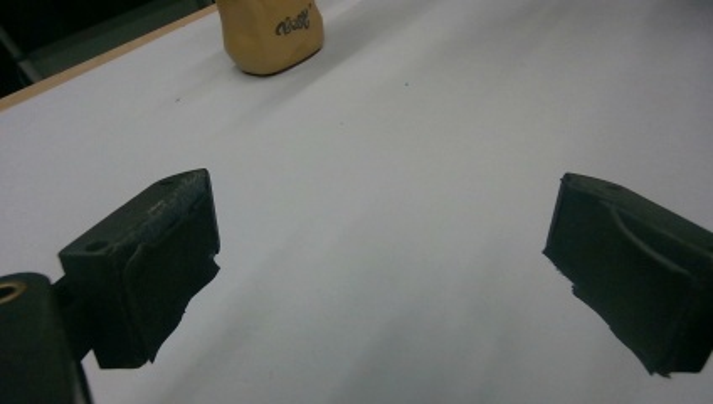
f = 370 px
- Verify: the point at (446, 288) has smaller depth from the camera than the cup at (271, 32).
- yes
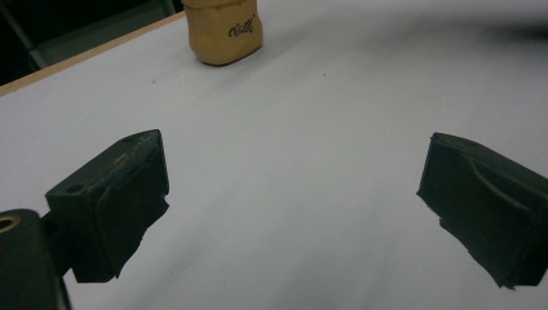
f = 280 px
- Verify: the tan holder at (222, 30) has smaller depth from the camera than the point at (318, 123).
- no
